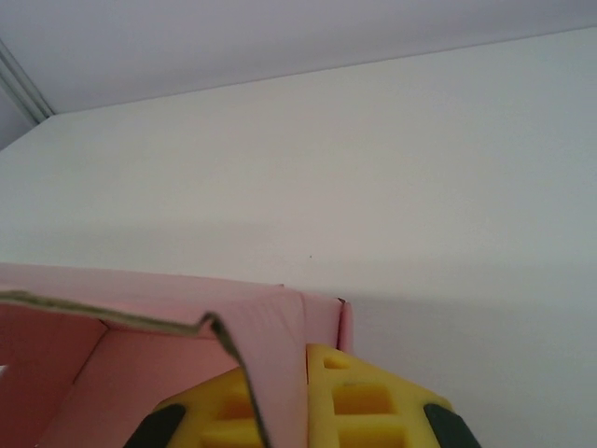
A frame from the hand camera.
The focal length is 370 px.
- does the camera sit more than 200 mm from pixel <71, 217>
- yes
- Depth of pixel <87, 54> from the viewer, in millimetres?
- 613 mm
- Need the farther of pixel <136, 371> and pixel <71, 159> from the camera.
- pixel <71, 159>
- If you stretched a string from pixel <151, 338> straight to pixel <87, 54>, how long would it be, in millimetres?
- 603 mm
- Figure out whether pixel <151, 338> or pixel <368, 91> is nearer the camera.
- pixel <151, 338>
